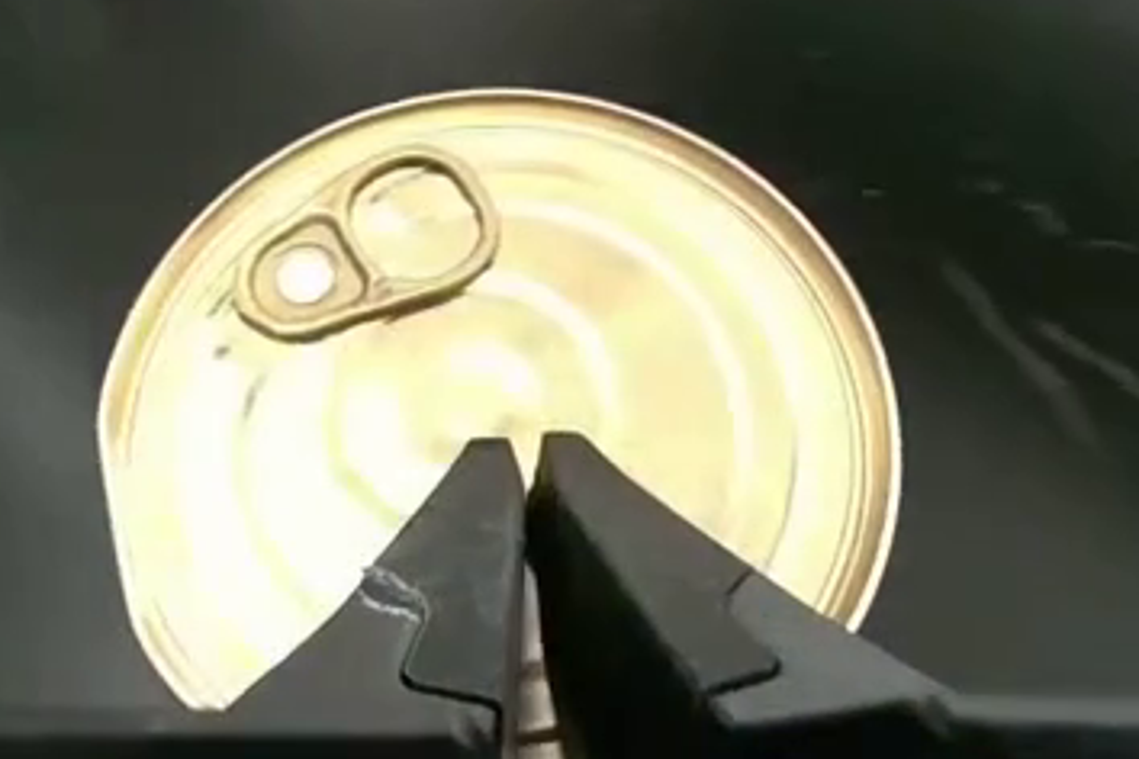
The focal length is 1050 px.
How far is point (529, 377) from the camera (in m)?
0.131
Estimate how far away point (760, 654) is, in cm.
6.3
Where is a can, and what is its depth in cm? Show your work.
Location: (503, 262)
Opposite edges: (97, 430), (873, 331)
Span in the image = sqrt((873 - 97)^2 + (430 - 331)^2) = 782 px
Physical span: about 9.8 cm
Depth = focal length * physical span / span in the image = 1050 * 9.8 / 782 = 13.2 cm
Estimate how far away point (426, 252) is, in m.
0.136
